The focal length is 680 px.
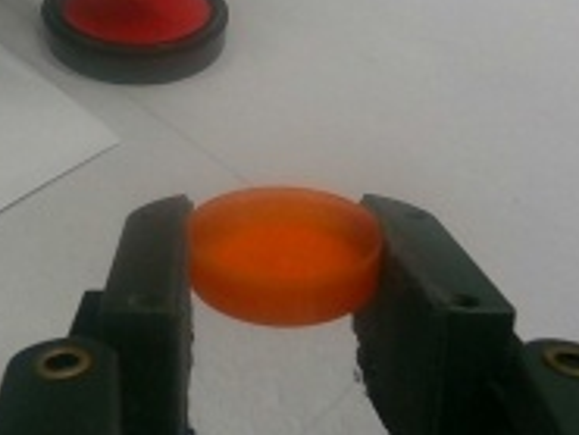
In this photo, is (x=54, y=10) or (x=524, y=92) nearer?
(x=54, y=10)

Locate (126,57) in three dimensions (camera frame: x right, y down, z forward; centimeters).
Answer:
(-5.6, -5.4, 22.7)

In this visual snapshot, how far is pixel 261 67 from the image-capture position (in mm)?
252

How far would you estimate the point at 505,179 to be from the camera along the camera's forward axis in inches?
8.94

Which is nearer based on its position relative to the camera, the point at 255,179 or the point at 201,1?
the point at 255,179

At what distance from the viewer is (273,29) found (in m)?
0.271

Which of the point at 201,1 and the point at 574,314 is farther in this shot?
the point at 201,1

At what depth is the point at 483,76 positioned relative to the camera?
10.57 inches

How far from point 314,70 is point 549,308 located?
0.118 meters

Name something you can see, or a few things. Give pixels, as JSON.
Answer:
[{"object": "orange lid", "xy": [283, 255]}]

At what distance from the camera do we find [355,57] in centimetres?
26.5

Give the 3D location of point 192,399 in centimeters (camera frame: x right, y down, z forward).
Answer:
(-2.3, 4.2, 15.6)

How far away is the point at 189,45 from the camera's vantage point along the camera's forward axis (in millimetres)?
235

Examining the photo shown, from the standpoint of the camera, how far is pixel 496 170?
230 mm

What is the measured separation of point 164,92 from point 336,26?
85mm

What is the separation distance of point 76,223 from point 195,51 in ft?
0.269

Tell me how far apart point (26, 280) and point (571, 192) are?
16.9 centimetres

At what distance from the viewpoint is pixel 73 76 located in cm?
23.3
